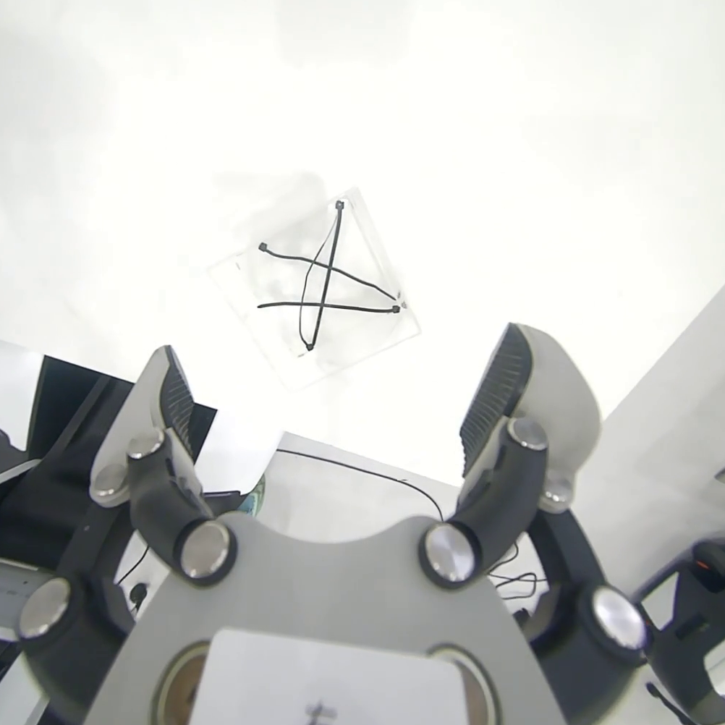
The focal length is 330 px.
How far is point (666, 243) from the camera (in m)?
0.220
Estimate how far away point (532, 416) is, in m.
0.081
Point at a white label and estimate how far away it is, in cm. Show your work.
Location: (257, 680)
Edge pixels: (202, 679), (461, 679)
Apparent size = 461 - 202 = 259 px
Physical size: about 3.4 cm
Depth = focal length * physical size / apparent size = 330 * 3.4 / 259 = 4.3 cm
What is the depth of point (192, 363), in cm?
23.8
